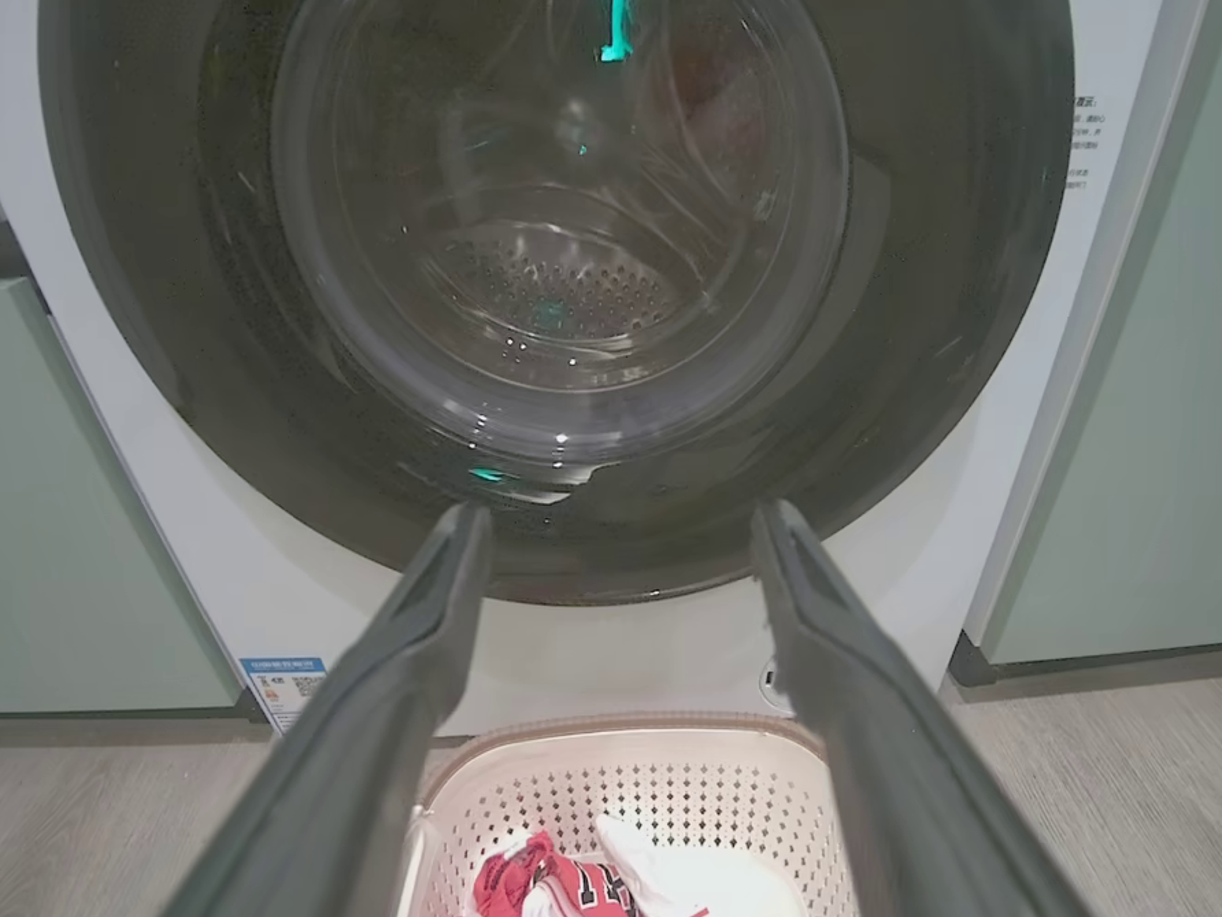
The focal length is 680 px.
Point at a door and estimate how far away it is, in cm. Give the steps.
Position in the image: (151, 310)
Edge pixels: (96, 285), (1035, 285)
Apparent size = 1035 − 96 = 939 px
Physical size ≈ 48.0 cm
Depth = focal length × physical size ÷ apparent size = 680 × 48.0 ÷ 939 = 34.8 cm
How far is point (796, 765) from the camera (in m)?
0.472
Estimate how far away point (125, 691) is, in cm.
56.9
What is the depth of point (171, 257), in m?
0.343
